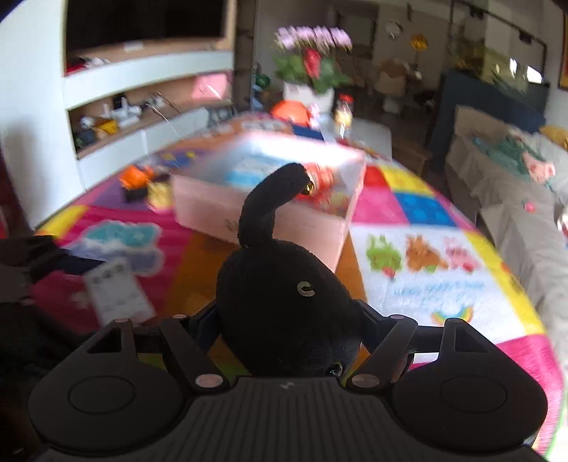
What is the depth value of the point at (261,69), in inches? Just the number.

111.2

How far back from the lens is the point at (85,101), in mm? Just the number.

1083

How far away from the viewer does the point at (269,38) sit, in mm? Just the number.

2762

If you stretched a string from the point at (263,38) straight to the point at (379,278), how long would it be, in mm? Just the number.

3564

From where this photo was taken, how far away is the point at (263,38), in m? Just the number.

2.670

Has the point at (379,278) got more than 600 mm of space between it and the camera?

no

